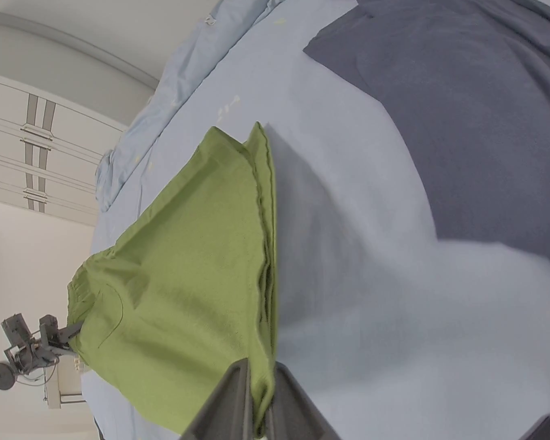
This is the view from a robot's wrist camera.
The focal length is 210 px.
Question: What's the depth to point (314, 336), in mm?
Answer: around 125 millimeters

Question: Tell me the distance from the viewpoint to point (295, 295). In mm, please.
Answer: around 145 millimeters

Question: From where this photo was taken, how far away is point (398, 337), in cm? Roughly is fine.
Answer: around 10 centimeters

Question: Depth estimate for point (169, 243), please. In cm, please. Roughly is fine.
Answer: around 21 centimeters

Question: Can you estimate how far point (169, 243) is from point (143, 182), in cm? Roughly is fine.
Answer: around 37 centimeters

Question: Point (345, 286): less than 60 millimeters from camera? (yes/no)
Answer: no

